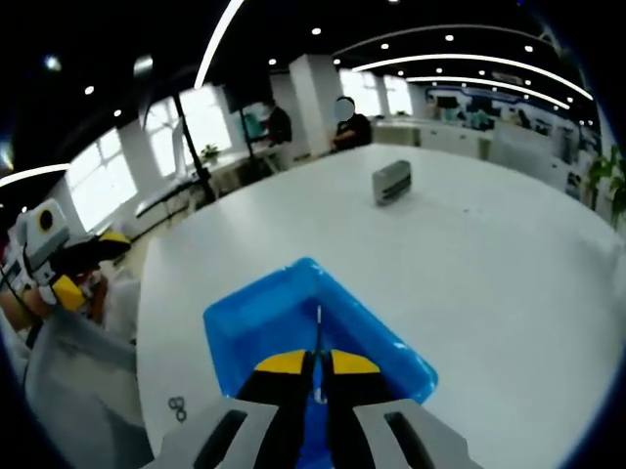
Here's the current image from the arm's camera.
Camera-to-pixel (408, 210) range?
Approx. 35.8 centimeters

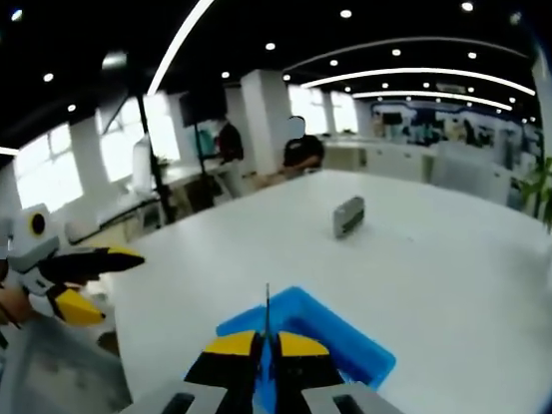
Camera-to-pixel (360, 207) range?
Approx. 50.1 centimeters

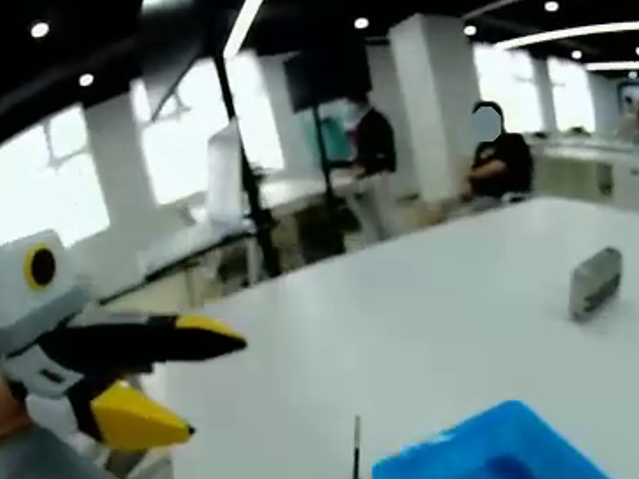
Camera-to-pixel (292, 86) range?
Approx. 196.9 centimeters

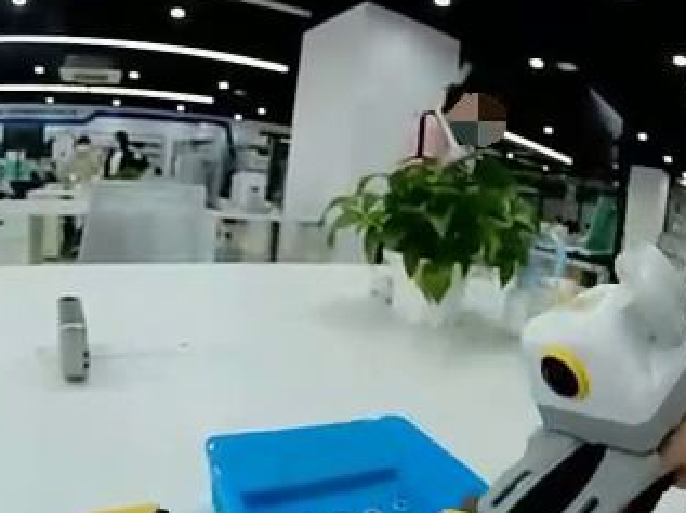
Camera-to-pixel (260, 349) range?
Approx. 62.3 centimeters

